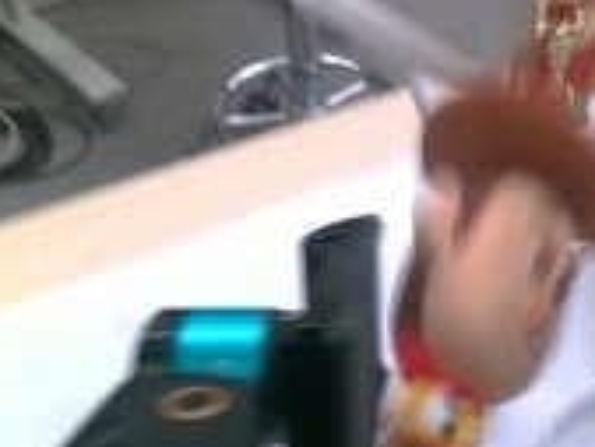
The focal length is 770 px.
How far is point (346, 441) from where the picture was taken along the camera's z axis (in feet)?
0.28

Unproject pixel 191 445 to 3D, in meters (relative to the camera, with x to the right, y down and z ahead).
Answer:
(-0.009, 0.020, 0.069)

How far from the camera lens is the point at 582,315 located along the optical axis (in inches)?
10.99

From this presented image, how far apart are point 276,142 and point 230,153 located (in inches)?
0.93

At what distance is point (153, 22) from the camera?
1.83 meters

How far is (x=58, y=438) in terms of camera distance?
0.879 ft

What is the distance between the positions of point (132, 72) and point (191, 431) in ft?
5.43

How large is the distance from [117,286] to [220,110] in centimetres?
113.5

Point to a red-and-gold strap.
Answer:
(582, 1)

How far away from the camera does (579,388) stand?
254 millimetres

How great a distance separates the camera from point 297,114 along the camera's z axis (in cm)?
136.5

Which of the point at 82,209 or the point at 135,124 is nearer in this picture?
the point at 82,209

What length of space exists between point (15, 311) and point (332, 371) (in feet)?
0.84

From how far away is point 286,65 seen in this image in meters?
1.38

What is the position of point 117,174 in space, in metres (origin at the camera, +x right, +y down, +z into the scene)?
(-0.303, -0.083, 1.415)

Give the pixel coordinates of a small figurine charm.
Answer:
(484, 329)

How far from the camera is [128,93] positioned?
1.60 metres
